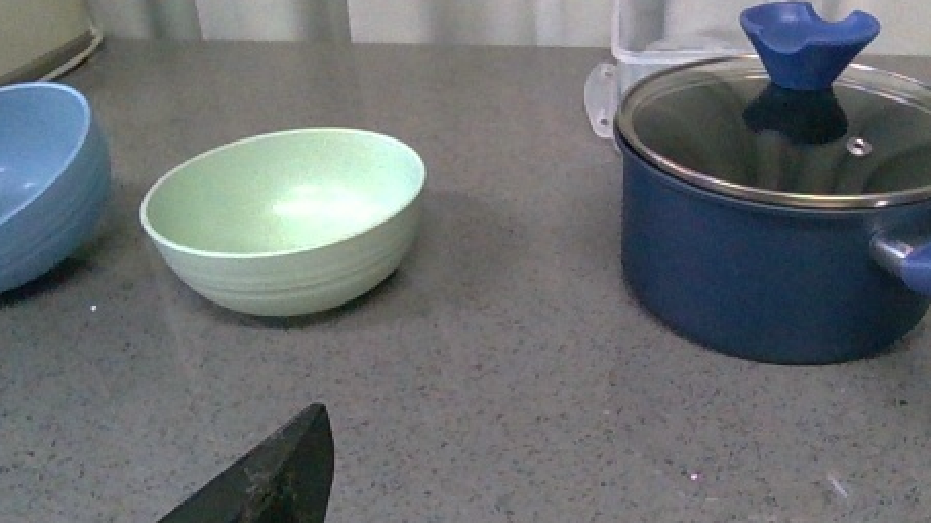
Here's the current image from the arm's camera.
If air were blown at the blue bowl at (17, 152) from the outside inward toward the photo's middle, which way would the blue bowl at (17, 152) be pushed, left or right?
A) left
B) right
B
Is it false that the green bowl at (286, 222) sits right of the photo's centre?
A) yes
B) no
A
